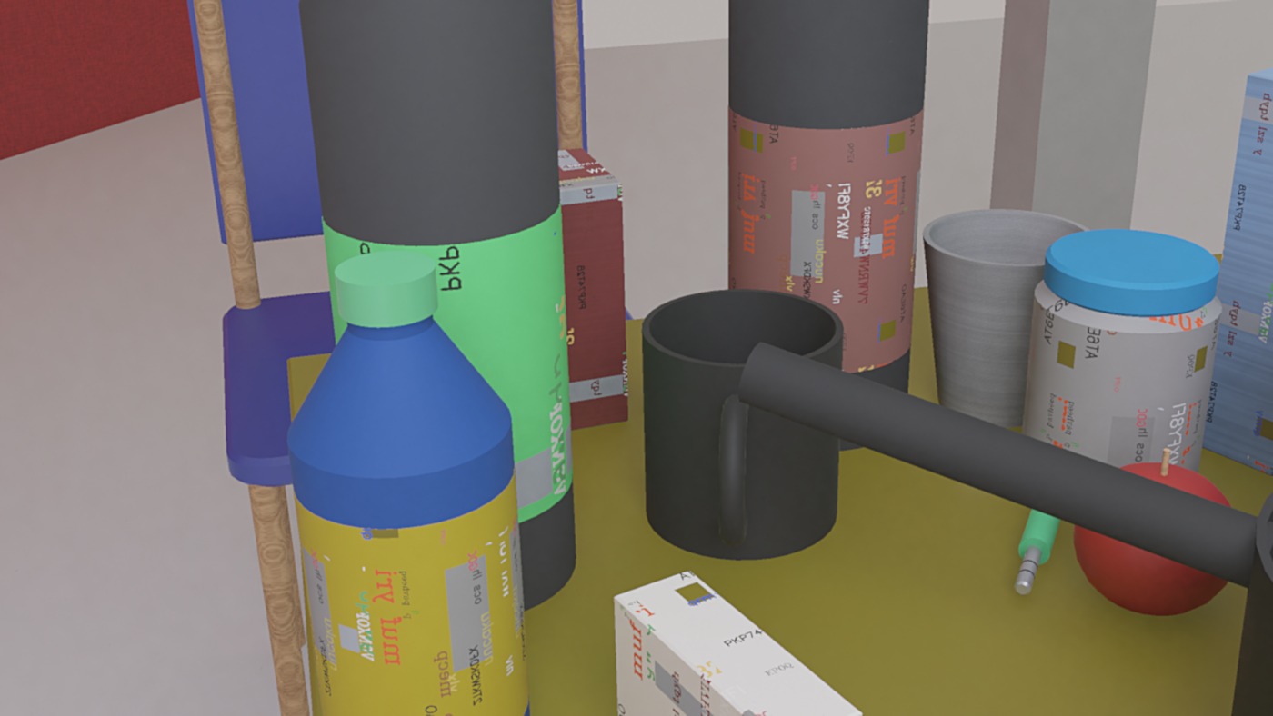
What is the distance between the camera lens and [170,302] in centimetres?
300.0

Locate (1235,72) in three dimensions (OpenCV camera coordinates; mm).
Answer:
(1762, -841, 4495)

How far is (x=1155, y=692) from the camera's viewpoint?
1.777 feet

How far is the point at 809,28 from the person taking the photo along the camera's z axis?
25.04 inches

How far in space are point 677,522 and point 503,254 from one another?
0.513 feet

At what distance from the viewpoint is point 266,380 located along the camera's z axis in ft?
5.061

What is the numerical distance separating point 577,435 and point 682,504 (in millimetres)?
119

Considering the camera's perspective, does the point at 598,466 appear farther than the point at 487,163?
Yes

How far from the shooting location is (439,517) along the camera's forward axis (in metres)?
0.457

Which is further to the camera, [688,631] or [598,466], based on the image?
[598,466]

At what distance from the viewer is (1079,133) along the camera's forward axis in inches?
91.31

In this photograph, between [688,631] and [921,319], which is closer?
[688,631]

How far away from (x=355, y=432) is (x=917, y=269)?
2708 mm

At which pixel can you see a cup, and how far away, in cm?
[987, 305], 70.2 cm

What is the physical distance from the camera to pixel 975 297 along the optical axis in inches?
27.68

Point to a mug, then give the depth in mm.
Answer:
(714,411), 603 mm

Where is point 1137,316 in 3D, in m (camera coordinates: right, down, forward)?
(0.205, -0.017, 0.627)

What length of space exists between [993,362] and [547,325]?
251 millimetres

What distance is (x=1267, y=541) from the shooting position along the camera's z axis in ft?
1.503
